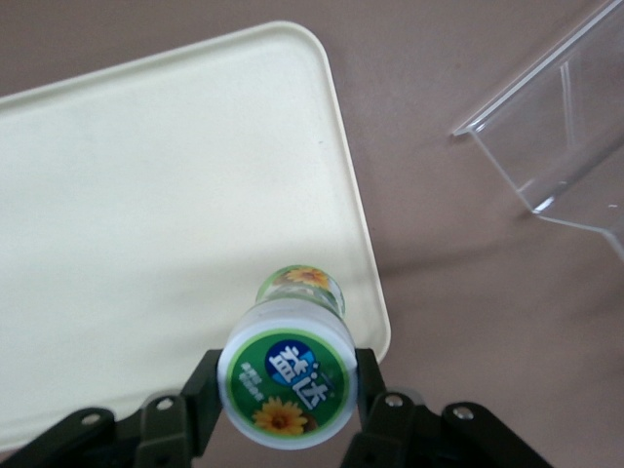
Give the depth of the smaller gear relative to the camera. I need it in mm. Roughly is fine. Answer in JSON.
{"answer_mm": null}

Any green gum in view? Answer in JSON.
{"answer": true}

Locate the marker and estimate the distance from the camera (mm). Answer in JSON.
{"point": null, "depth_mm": null}

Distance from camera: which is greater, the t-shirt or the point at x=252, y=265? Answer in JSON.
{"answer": null}

